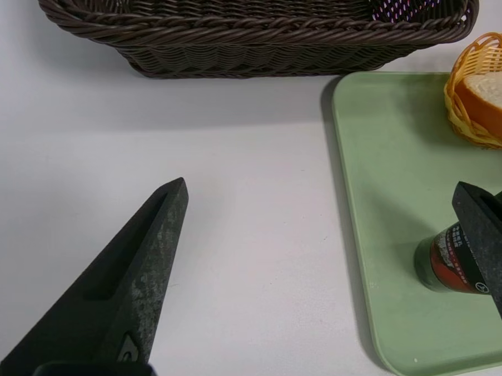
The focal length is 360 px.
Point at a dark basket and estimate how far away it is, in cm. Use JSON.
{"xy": [182, 38], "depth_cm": 21.6}
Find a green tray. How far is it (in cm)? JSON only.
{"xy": [438, 332], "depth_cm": 29.0}
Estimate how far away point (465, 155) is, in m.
0.345
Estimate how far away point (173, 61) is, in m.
0.271
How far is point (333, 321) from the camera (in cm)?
27.9
